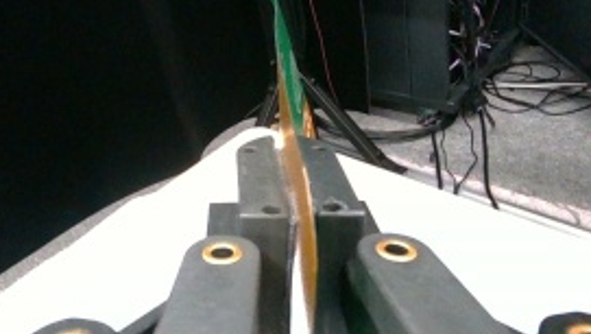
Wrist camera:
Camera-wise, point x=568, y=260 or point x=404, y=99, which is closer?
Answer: point x=568, y=260
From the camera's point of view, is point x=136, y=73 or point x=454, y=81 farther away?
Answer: point x=454, y=81
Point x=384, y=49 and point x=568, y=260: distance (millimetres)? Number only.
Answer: 1359
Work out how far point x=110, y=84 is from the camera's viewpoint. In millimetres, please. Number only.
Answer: 1091
